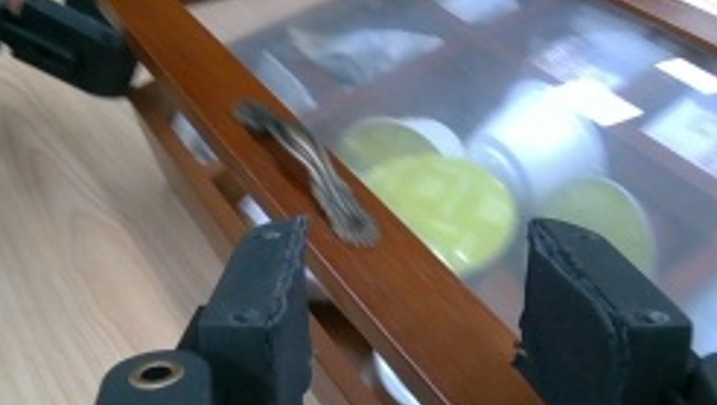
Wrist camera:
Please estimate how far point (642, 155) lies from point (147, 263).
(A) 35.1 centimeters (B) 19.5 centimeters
B
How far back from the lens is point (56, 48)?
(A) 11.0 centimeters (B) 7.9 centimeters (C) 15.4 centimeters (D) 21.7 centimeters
D
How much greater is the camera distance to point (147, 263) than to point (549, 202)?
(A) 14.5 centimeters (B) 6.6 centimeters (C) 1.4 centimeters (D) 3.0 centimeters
B
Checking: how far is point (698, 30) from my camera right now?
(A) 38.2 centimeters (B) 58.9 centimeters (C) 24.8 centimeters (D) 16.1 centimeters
C
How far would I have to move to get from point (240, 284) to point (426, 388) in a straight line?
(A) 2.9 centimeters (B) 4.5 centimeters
B
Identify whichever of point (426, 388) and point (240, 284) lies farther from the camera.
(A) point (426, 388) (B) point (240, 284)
A
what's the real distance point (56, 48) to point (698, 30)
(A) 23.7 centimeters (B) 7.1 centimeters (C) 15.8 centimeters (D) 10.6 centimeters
A
